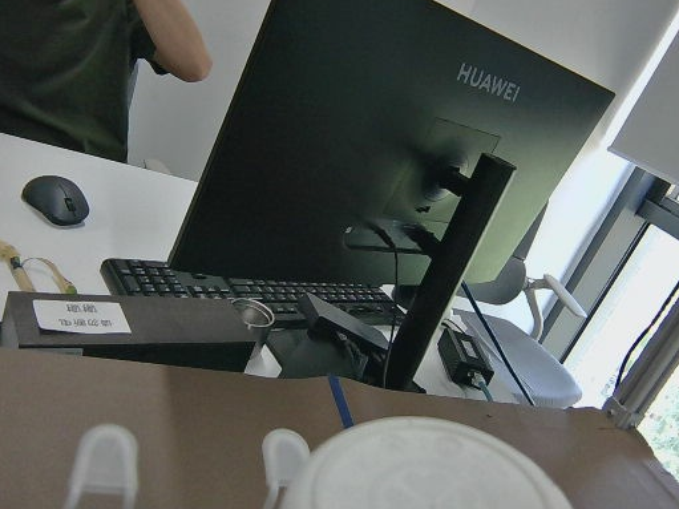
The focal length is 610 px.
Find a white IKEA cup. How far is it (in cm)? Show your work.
Position in the image: (431, 491)
Edge pixels: (295, 485), (554, 485)
Size in the image = 554 − 295 = 259 px
True size ≈ 6.4 cm
Distance = focal length × true size / size in the image = 610 × 6.4 / 259 = 15.1 cm
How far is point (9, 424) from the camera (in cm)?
39.2
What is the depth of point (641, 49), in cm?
207.9
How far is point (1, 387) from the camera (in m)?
0.416
